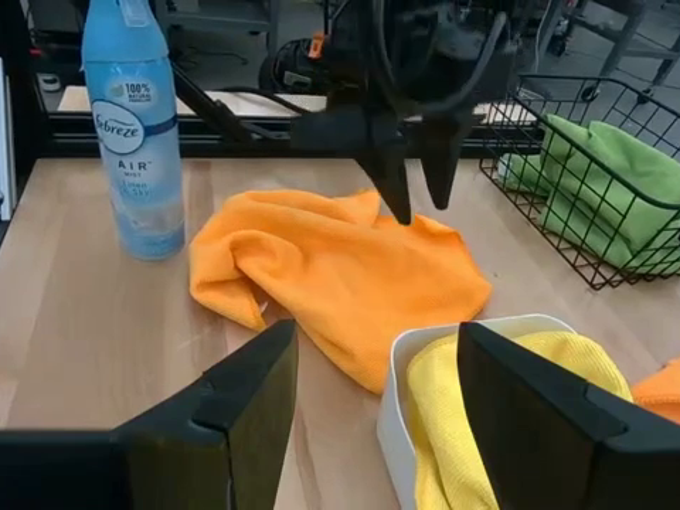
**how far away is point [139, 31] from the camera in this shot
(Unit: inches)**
11.5 in

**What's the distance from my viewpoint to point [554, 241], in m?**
0.527 m

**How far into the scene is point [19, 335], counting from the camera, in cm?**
33.3 cm

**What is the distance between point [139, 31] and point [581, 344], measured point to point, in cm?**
33.9 cm

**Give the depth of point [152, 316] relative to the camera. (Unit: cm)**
36.5 cm

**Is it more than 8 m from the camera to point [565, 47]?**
no

